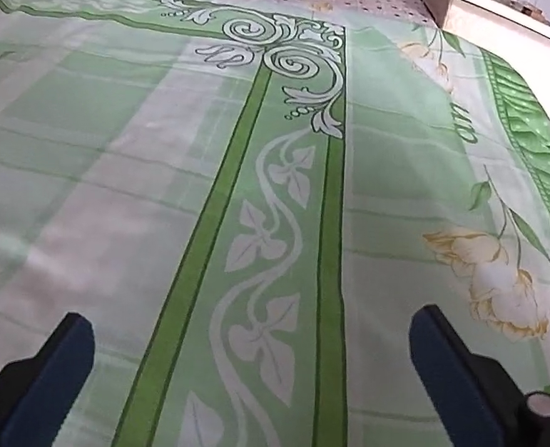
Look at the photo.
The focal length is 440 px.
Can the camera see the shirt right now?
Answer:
No
